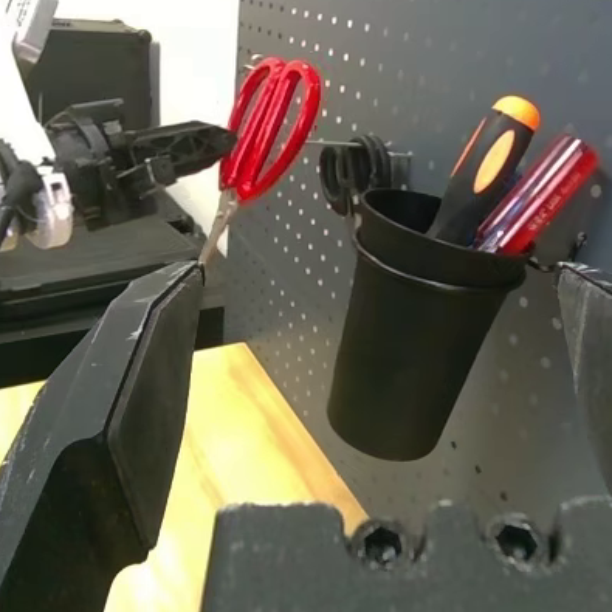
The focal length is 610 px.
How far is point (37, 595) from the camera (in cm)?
6.6
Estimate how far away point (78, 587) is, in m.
0.075
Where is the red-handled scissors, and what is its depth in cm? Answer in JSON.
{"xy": [271, 82], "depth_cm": 32.8}
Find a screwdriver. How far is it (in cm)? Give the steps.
Pixel: (496, 147)
Opposite edges: (458, 158), (510, 183)
Span in pixels = √((510 - 458)² + (183 - 158)²) = 58 px
Physical span ≈ 2.6 cm
Depth = focal length × physical span / span in pixels = 610 × 2.6 / 58 = 27.3 cm
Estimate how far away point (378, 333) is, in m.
0.275
